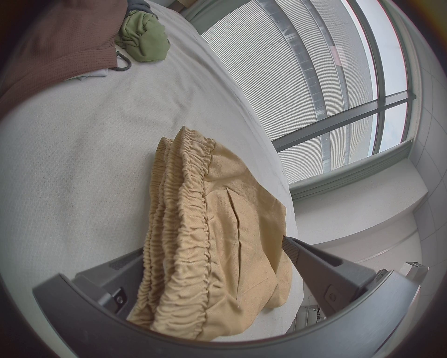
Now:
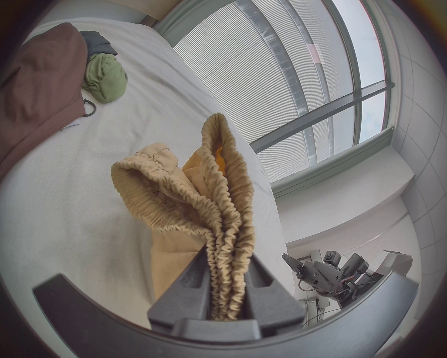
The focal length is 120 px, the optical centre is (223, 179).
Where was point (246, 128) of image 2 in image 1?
[270, 125]
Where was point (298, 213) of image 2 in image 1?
[312, 218]
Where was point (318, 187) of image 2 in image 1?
[334, 193]
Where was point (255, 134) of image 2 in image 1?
[277, 132]
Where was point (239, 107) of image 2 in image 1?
[264, 102]
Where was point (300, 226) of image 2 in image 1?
[313, 232]
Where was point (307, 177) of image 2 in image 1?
[325, 182]
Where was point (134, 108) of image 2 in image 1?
[176, 77]
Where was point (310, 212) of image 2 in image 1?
[324, 218]
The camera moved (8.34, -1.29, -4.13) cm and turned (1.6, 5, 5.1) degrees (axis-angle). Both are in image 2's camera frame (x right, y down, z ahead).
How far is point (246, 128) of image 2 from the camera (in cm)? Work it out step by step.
Match in image 1: (270, 125)
Lens distortion: too large to triangulate
Depth by eye ≈ 132.8 cm
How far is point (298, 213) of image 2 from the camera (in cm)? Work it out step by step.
Match in image 1: (312, 218)
Lens distortion: too large to triangulate
Depth by eye ≈ 170.7 cm
